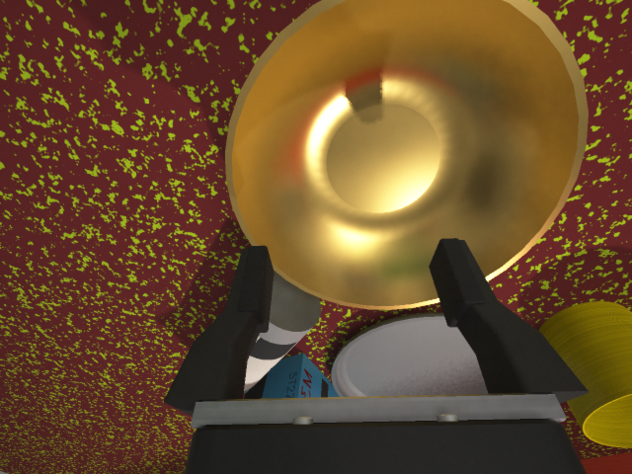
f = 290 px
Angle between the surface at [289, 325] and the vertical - 1°
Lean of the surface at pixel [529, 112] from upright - 33°
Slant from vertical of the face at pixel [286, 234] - 35°
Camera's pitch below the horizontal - 56°
